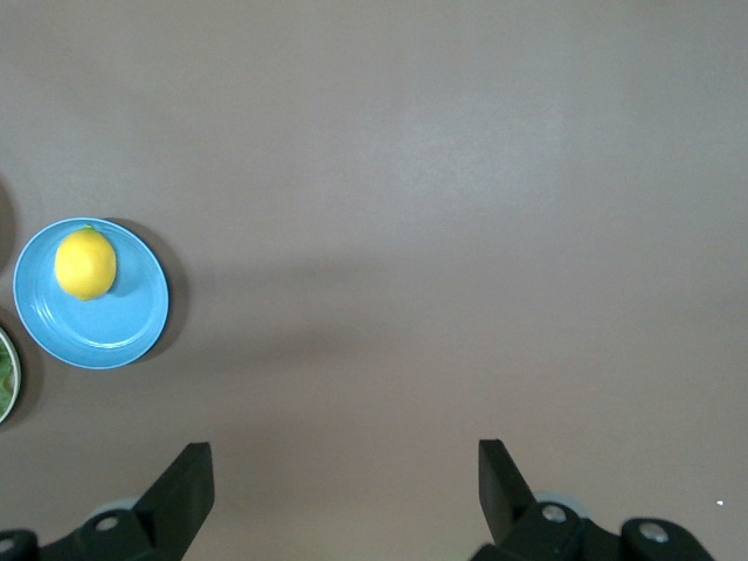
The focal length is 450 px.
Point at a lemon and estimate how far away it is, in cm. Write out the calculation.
Position in the image: (87, 262)
Edge pixels: (62, 288), (109, 242)
Span in pixels = sqrt((109 - 62)**2 + (288 - 242)**2) = 66 px
Actual span ~ 7.5 cm
Depth = focal length * actual span / span in pixels = 450 * 7.5 / 66 = 51.1 cm
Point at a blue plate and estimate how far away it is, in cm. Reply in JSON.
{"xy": [122, 331], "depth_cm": 59.2}
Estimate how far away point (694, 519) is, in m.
0.64
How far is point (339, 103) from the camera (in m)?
0.55
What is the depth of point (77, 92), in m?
0.56
